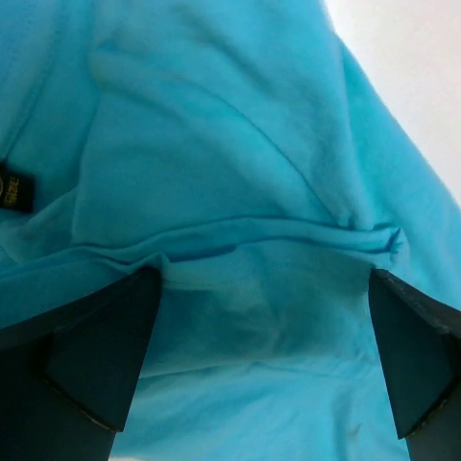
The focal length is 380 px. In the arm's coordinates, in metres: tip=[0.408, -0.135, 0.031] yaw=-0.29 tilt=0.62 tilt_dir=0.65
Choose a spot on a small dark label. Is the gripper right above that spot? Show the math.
Small dark label: at (2, 185)
Going straight down, the gripper lands at: (258, 273)
Offset right in the picture ≈ -0.081 m
Offset up in the picture ≈ 0.041 m
Picture right, in the arm's axes = (cos(yaw), sin(yaw)) = (cos(-0.29), sin(-0.29)) = (0.958, -0.286)
Picture up, in the arm's axes = (-sin(yaw), cos(yaw)) = (0.286, 0.958)
Move = offset right * picture right + offset up * picture up = -0.081 * (0.958, -0.286) + 0.041 * (0.286, 0.958) = (-0.066, 0.062) m
Goal = tip + move = (0.408, -0.135) + (-0.066, 0.062) = (0.342, -0.073) m
Length of the move = sqrt((-0.066)^2 + 0.062^2) = 0.091 m
Lined up (within 0.02 m)? 0.091 >= 0.02, so no
